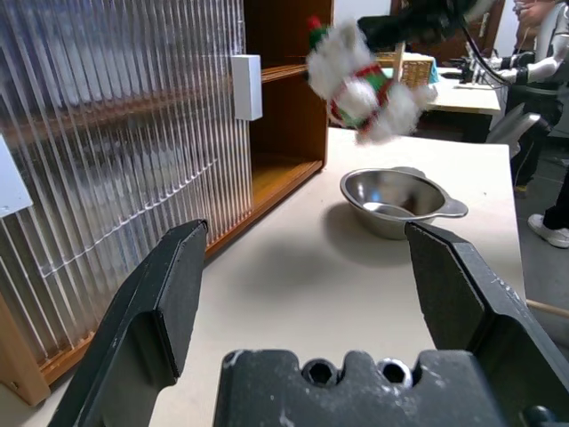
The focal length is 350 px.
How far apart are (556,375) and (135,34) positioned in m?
0.279

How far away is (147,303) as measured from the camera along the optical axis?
69mm

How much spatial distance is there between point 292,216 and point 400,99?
18.9 centimetres

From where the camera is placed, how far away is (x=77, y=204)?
22.7 cm

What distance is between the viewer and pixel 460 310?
78 mm

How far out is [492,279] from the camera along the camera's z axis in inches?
2.97

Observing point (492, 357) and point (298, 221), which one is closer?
point (492, 357)

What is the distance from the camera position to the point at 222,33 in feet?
1.024

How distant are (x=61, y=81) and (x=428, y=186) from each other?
14.92 inches

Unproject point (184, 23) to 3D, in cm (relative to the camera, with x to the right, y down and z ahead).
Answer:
(-7.8, -15.2, 27.3)

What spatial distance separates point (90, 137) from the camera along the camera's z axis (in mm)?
225

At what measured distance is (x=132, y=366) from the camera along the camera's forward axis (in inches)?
2.61

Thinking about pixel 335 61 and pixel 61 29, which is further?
pixel 335 61

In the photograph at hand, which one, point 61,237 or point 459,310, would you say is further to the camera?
point 61,237

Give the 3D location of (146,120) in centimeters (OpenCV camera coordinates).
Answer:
(-10.3, -7.1, 26.0)

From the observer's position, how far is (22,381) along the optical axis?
204 millimetres

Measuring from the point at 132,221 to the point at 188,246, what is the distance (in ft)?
0.653
